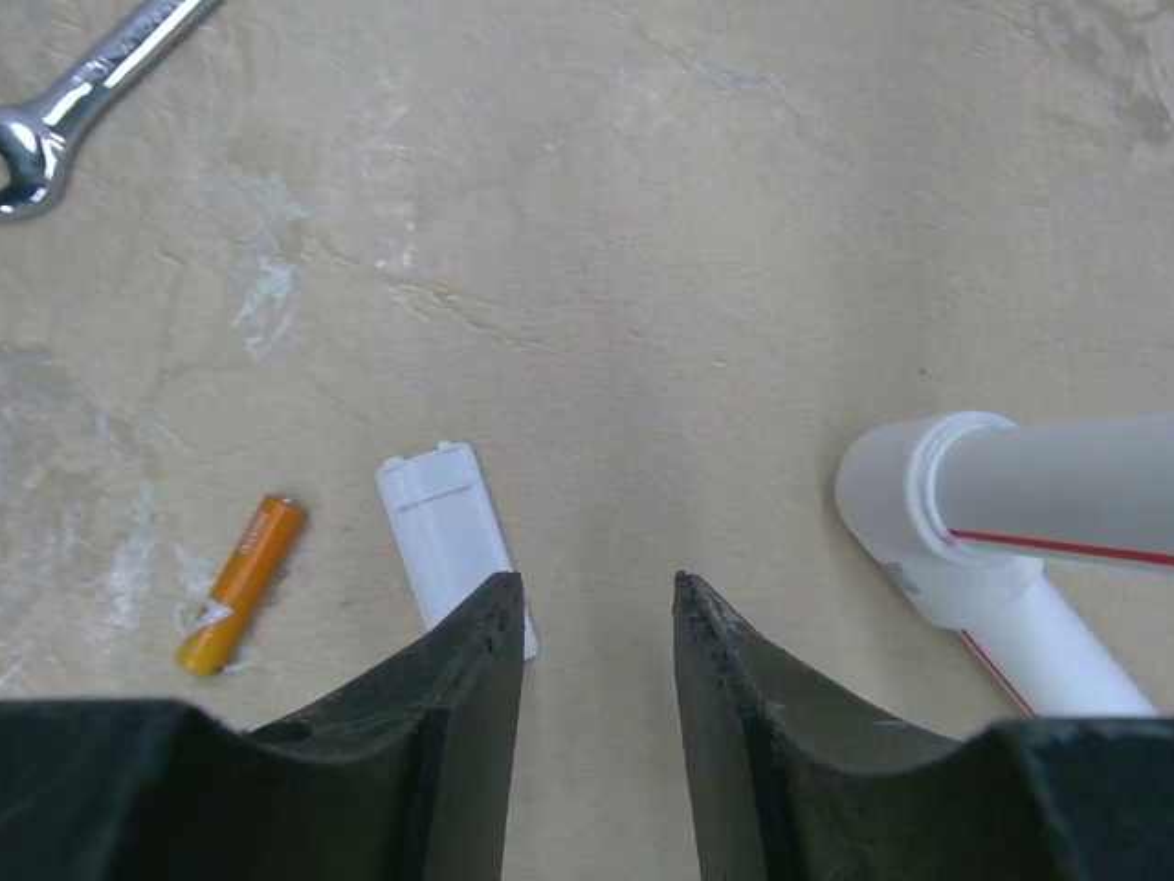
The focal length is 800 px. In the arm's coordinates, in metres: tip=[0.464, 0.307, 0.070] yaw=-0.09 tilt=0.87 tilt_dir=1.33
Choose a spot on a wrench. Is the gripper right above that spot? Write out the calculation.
Wrench: at (35, 129)
Where the gripper would land: (564, 564)
Gap right in the image ≈ -0.124 m
Gap up in the image ≈ 0.101 m
Image right, in the arm's axes = (cos(yaw), sin(yaw)) = (cos(-0.09), sin(-0.09)) = (0.996, -0.090)
Image up, in the arm's axes = (-sin(yaw), cos(yaw)) = (0.090, 0.996)
Move = gap right × image right + gap up × image up = -0.124 × (0.996, -0.090) + 0.101 × (0.090, 0.996) = (-0.114, 0.112) m
Target = tip + move = (0.464, 0.307) + (-0.114, 0.112) = (0.350, 0.419) m
Length of the move = √((-0.114)² + 0.112²) = 0.160 m
Lined up (within 0.02 m)? 0.160 ≥ 0.02, so no
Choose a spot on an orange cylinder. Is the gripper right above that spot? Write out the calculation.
Orange cylinder: at (261, 549)
Where the gripper would land: (564, 564)
Gap right in the image ≈ -0.071 m
Gap up in the image ≈ 0.006 m
Image right, in the arm's axes = (cos(yaw), sin(yaw)) = (cos(-0.09), sin(-0.09)) = (0.996, -0.090)
Image up, in the arm's axes = (-sin(yaw), cos(yaw)) = (0.090, 0.996)
Move = gap right × image right + gap up × image up = -0.071 × (0.996, -0.090) + 0.006 × (0.090, 0.996) = (-0.070, 0.012) m
Target = tip + move = (0.464, 0.307) + (-0.070, 0.012) = (0.394, 0.319) m
Length of the move = √((-0.070)² + 0.012²) = 0.071 m
Lined up (within 0.02 m)? 0.071 ≥ 0.02, so no
